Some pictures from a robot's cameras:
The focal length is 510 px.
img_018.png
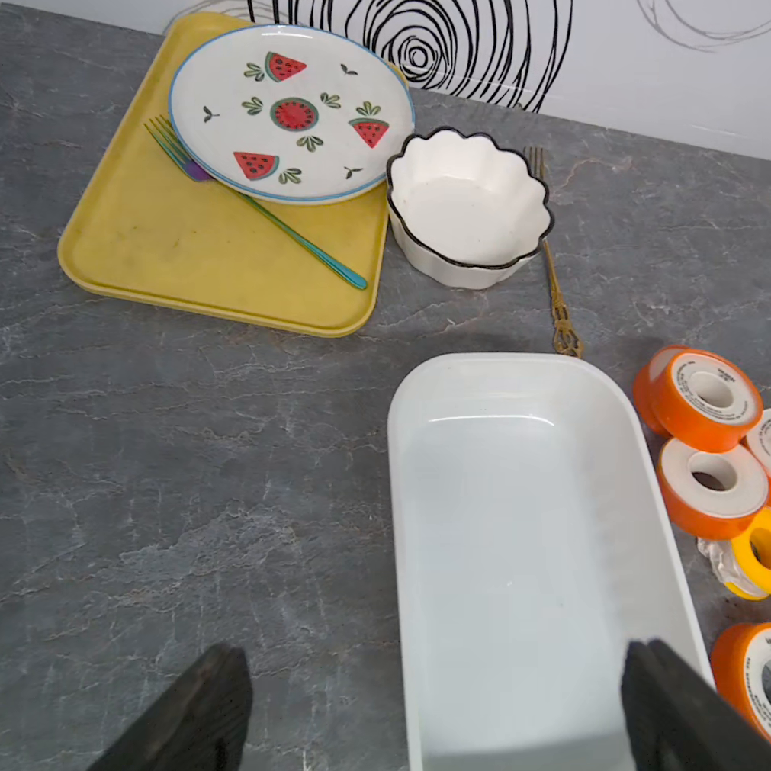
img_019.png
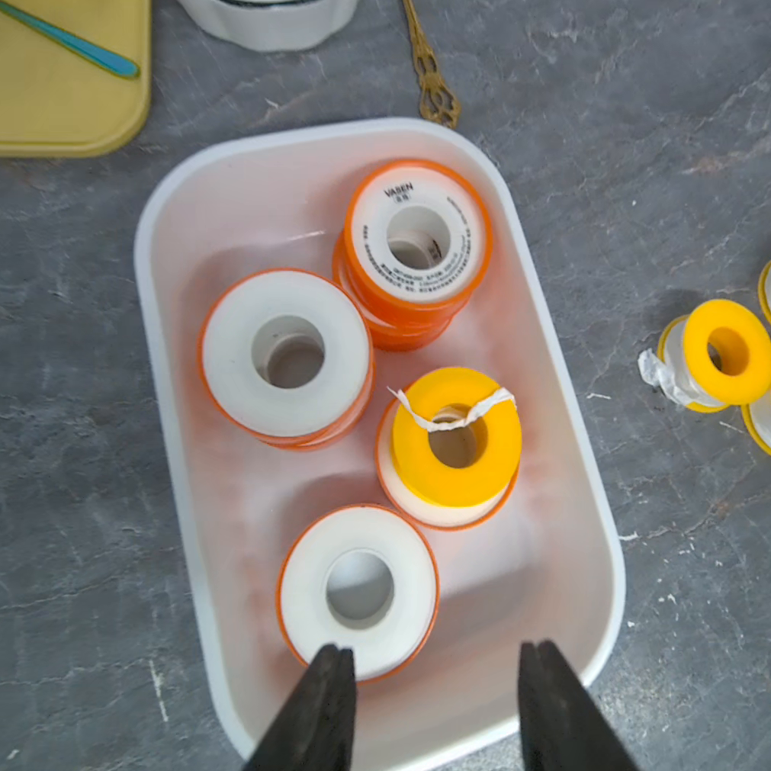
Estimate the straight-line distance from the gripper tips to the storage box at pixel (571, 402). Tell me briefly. About 0.146 meters straight-line.
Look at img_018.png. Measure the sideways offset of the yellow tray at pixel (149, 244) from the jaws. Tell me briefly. Estimate: 0.212 meters left.
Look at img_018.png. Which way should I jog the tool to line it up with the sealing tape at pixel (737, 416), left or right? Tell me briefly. Right, I think.
